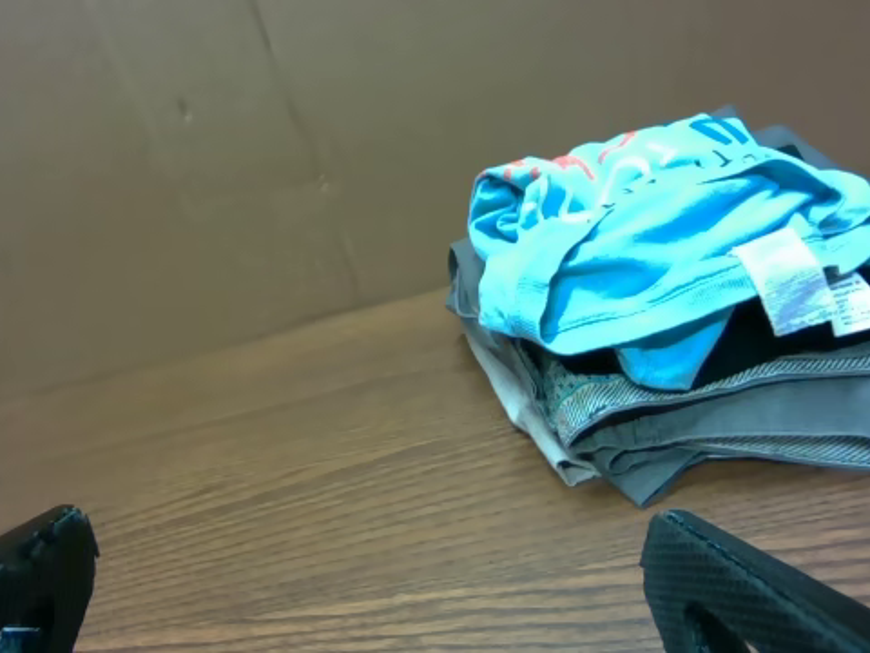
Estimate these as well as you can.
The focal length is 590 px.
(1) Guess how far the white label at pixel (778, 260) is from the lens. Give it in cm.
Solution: 26.4 centimetres
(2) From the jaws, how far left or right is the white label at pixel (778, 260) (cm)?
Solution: right by 18.5 centimetres
